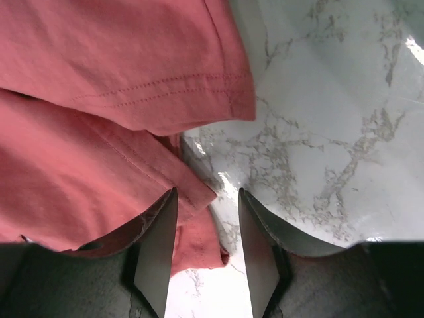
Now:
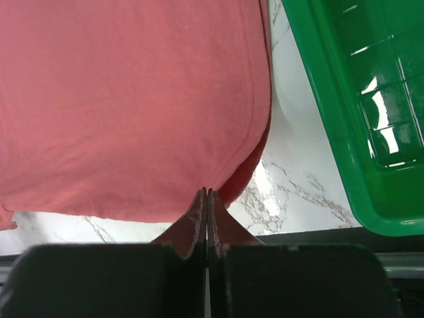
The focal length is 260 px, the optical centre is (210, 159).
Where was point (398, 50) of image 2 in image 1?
out of view
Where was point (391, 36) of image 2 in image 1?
out of view
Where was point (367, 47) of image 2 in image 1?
out of view
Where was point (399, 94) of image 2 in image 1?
out of view
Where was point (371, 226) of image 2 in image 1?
out of view
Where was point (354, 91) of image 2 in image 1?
out of view
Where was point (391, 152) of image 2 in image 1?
out of view
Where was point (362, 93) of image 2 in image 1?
out of view
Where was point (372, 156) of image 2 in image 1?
out of view
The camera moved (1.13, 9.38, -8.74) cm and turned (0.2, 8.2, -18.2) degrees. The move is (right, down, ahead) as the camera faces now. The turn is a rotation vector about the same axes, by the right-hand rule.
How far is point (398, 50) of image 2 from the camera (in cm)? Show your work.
Same point in image 1: out of view, so can't triangulate
Depth by eye ≈ 16.5 cm
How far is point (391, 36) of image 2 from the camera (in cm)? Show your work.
Same point in image 1: out of view, so can't triangulate
Depth by eye ≈ 16.4 cm
